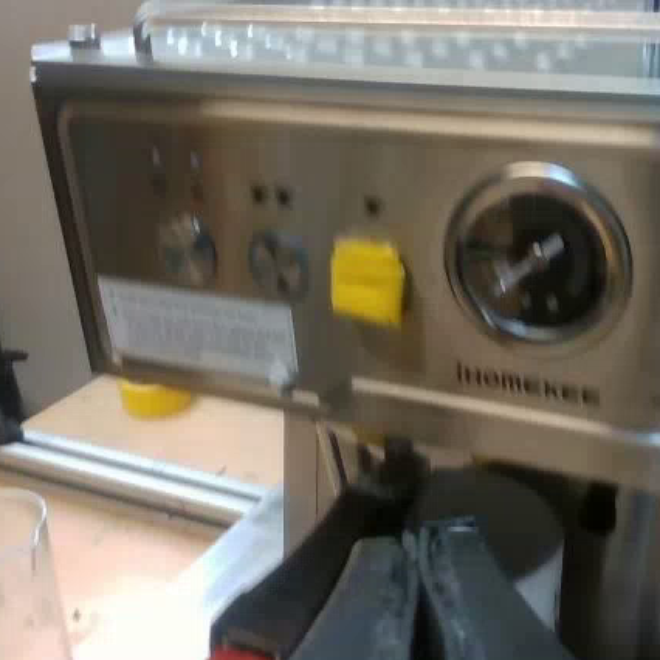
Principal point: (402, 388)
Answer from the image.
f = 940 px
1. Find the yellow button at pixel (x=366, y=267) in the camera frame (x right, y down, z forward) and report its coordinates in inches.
(-0.4, -1.3, 9.9)
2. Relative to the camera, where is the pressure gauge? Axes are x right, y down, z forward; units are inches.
(1.3, -1.3, 9.2)
